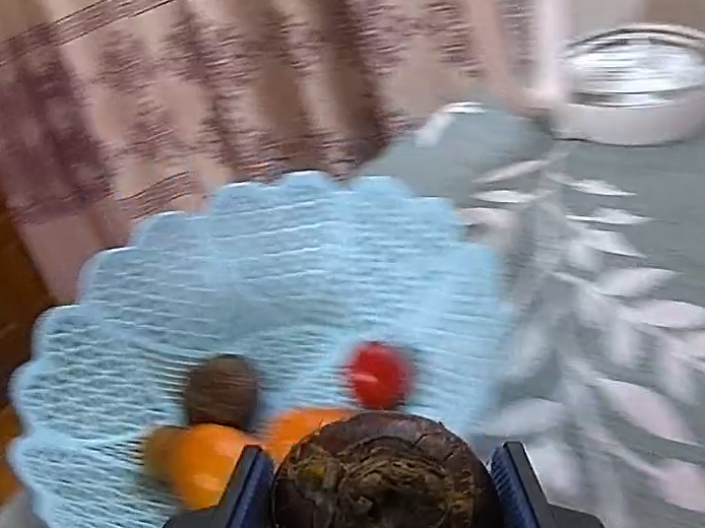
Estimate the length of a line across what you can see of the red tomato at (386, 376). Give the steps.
True span ≈ 2.9 cm
Edge pixels: (343, 376), (412, 376)
Apparent span = 412 − 343 = 69 px
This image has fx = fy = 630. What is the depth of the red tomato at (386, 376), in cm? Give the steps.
Depth = focal length × true span / apparent span = 630 × 2.9 / 69 = 26.5 cm
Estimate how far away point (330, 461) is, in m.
0.107
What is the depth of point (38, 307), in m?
1.664
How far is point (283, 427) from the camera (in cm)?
22.8
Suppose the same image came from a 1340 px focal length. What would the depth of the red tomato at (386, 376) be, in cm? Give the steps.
Depth = focal length × true span / apparent span = 1340 × 2.9 / 69 = 56.3 cm
